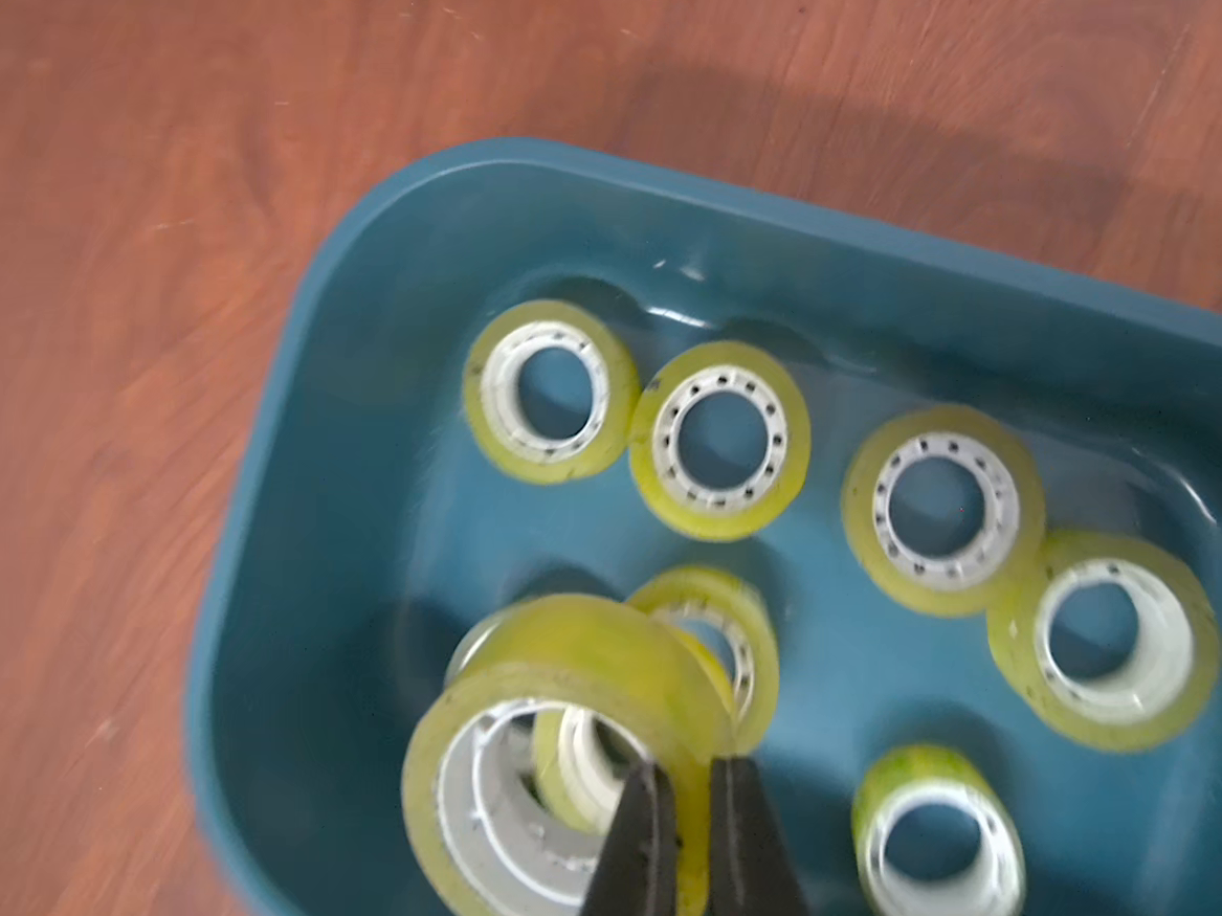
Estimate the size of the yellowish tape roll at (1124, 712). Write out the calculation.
Actual span ≈ 4.8 cm
Edge pixels: (1047, 724), (1174, 558)
Span in the image = √((1174 − 1047)² + (724 − 558)²) = 209 px
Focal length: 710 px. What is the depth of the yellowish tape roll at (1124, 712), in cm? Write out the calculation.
Depth = focal length × actual span / span in the image = 710 × 4.8 / 209 = 16.3 cm
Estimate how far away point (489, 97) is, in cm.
21.9
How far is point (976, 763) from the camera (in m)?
0.189
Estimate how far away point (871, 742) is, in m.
0.192
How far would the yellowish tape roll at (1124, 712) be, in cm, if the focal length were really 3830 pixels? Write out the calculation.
Depth = focal length × actual span / span in the image = 3830 × 4.8 / 209 = 88.0 cm
